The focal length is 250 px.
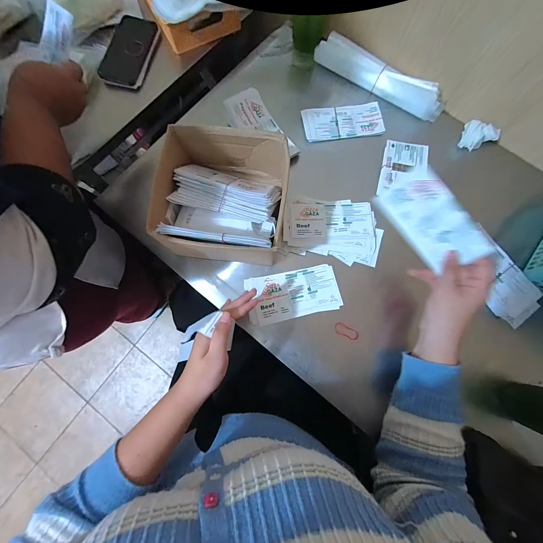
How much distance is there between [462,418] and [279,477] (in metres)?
0.259

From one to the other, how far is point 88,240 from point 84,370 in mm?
1025

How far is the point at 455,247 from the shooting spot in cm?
33.8

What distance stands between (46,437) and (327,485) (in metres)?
1.406

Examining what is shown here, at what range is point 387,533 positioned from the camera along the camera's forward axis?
0.191 meters

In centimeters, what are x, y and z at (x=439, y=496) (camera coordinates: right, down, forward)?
(18.7, 25.1, 27.6)

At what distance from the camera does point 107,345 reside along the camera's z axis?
1.117m

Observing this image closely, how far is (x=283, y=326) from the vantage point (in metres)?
0.416

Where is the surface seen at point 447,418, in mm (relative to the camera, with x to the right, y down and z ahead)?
(224, 187, 314)

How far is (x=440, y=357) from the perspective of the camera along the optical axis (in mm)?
334

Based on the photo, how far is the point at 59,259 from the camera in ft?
0.977

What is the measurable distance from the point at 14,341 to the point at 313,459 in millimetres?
496

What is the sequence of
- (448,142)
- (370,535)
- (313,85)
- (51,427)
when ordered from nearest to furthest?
(370,535) < (448,142) < (313,85) < (51,427)

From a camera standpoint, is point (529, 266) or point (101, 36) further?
point (101, 36)

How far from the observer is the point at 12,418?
1.072 meters

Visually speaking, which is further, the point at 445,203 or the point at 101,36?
the point at 101,36

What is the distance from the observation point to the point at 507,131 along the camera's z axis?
46.2 cm

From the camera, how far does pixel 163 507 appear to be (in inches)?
8.25

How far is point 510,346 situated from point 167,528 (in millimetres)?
544

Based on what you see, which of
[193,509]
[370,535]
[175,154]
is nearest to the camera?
[370,535]

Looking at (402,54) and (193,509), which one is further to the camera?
(402,54)

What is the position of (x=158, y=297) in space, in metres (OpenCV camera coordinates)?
(-0.460, 0.106, 1.008)

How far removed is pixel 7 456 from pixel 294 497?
5.055 feet
